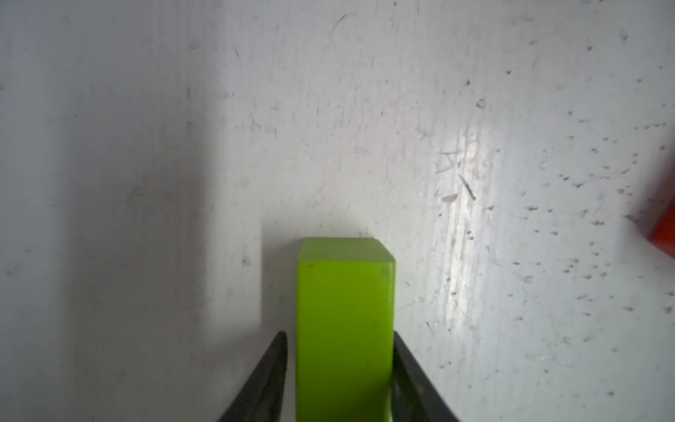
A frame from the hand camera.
planar end effector move to the green block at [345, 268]	right by 0.00 m / up by 0.04 m
